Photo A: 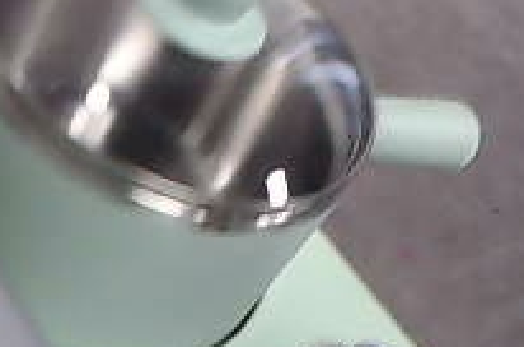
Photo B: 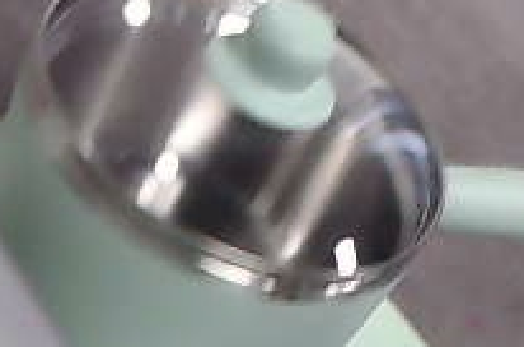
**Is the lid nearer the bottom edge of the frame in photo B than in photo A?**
yes

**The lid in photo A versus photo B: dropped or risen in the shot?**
risen

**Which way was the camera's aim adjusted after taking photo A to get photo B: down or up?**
up

